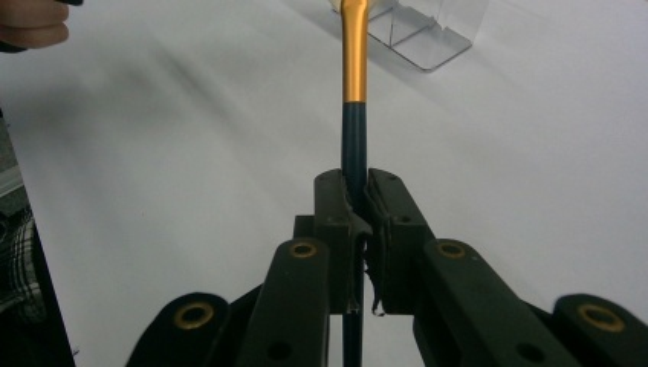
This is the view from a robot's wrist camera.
The makeup brush located at (352, 84) has a depth from the camera of 8.7 cm.
Of the spot at pixel (121, 83) and the spot at pixel (421, 188), nearest the camera position is the spot at pixel (421, 188).
The camera's distance to the spot at pixel (297, 268) comes out to 6.3 cm.
Out of the spot at pixel (240, 110) and the spot at pixel (77, 66), closest to the camera is the spot at pixel (240, 110).
From the viewpoint of this photo, the spot at pixel (52, 101) is 27.1 cm away.
The z-distance from the camera to the spot at pixel (217, 72) is 28.1 cm.
